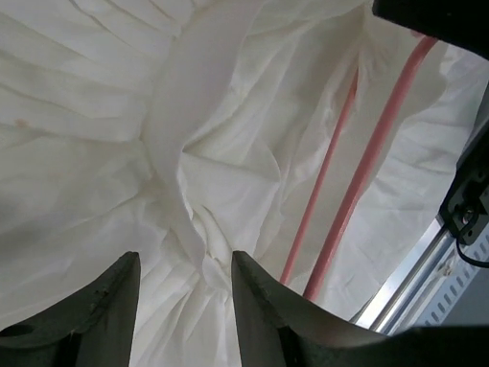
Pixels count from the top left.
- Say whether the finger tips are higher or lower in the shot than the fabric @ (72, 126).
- lower
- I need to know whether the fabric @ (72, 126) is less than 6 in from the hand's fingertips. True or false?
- true
